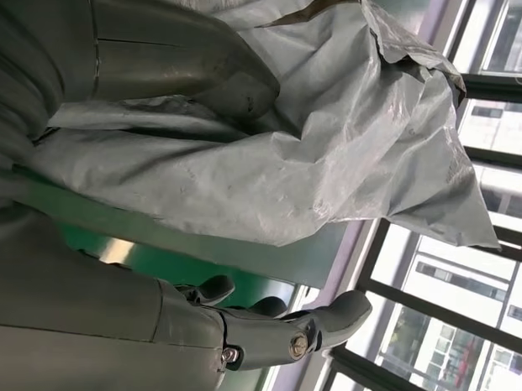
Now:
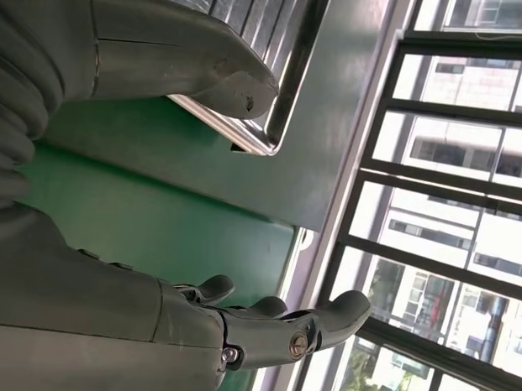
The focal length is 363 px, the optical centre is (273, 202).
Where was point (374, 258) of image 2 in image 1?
[398, 305]
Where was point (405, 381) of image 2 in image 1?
out of view
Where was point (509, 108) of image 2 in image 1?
out of view
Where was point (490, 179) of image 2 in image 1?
out of view
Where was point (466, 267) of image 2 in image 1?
[498, 326]
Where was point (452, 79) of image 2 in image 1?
[489, 123]
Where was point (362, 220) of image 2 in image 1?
[386, 265]
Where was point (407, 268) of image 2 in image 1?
[433, 318]
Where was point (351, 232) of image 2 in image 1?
[373, 277]
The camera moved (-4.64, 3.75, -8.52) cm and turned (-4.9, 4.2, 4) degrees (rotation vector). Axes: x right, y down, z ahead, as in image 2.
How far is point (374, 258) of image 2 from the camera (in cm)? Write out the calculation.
In image 1: (398, 305)
Lens distortion: small
Without the rotation = (398, 305) rotated by (4.9, -4.2, -4) degrees = (372, 263)
Shift in y = 263 - 258 = 5 px, too small to triangulate
Estimated depth ≈ 311.9 cm
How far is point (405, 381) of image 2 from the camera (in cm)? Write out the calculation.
In image 1: out of view, so can't triangulate
Estimated depth ≈ 277.0 cm
